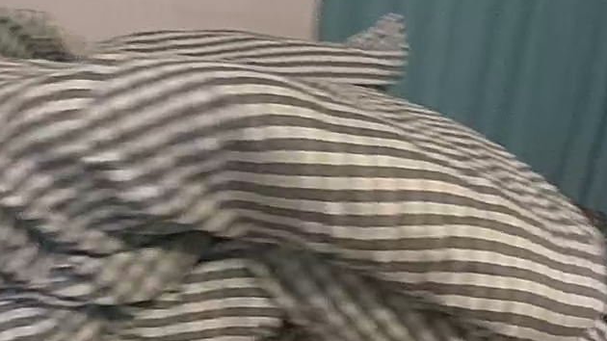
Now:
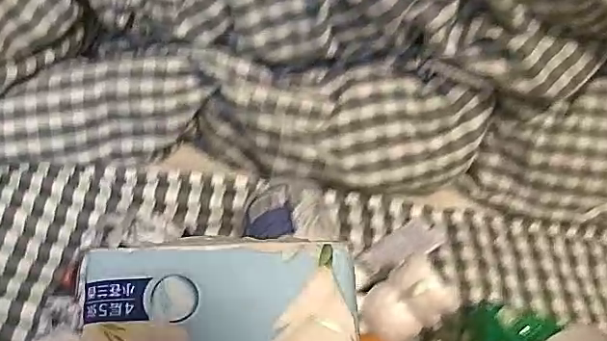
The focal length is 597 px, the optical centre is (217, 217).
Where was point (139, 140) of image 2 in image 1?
out of view
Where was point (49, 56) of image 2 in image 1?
out of view
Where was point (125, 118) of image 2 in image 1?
out of view
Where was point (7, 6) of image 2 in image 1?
out of view
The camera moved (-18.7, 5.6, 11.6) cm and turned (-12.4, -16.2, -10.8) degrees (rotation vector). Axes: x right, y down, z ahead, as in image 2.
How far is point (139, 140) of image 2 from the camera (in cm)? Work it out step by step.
Same point in image 1: out of view, so can't triangulate
Estimated depth ≈ 49.0 cm
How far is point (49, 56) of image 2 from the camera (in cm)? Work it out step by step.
Same point in image 1: out of view, so can't triangulate
Estimated depth ≈ 49.2 cm
